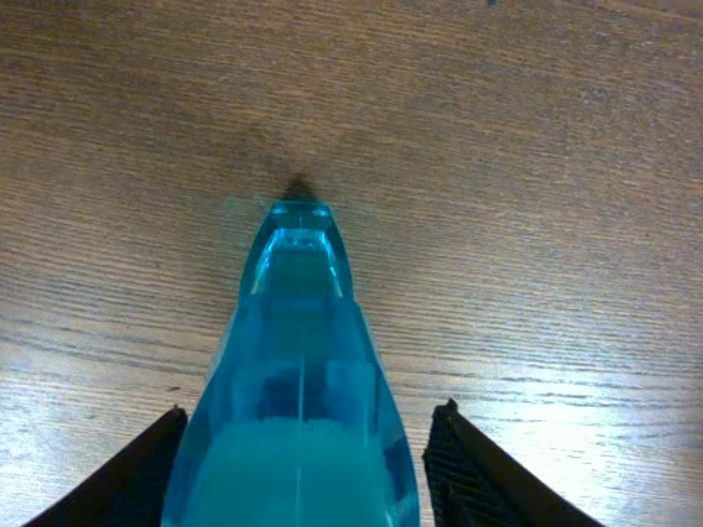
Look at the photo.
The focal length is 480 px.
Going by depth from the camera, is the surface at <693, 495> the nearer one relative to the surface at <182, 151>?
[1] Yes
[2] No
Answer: 2
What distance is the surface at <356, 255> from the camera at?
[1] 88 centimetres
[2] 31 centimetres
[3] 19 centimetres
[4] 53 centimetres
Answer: 3
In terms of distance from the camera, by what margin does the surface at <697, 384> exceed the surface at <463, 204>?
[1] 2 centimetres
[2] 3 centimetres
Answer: 2
